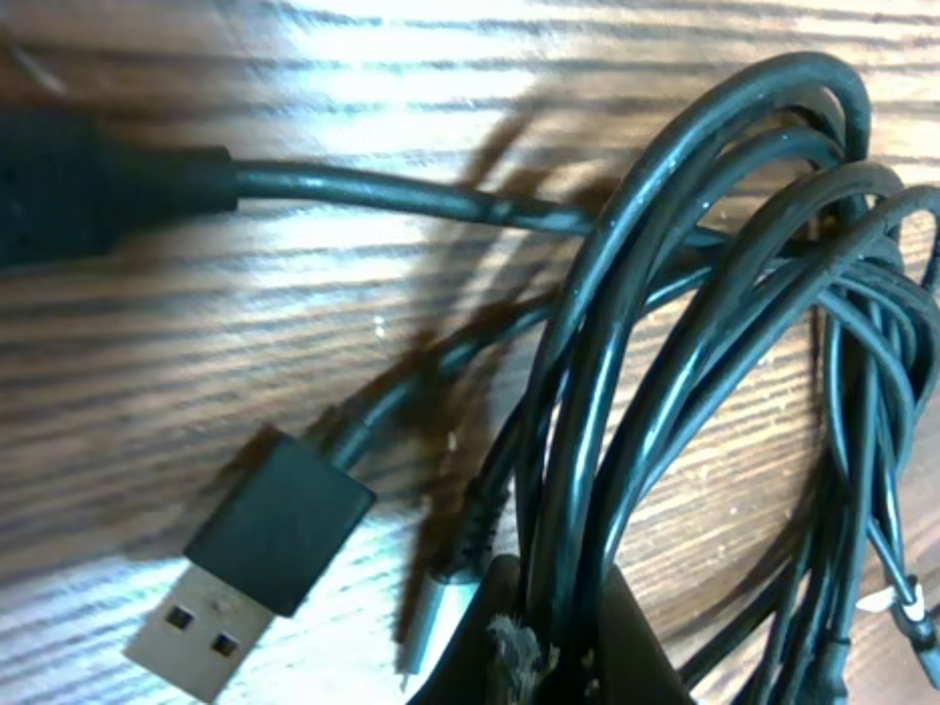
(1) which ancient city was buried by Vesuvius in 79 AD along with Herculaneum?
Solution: Pompeii
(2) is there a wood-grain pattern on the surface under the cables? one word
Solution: Yes
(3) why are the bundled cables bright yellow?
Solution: They aren't yellow, the bundled cables are black or very dark.
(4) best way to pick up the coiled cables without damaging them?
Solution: Grip the bundle gently around several strands and lift slowly, without yanking on the connectors.
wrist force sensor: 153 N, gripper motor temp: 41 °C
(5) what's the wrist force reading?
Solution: 153 N
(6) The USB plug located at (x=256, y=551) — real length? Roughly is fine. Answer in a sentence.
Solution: The actual length of the USB plug located at (x=256, y=551) is close to 3cm.
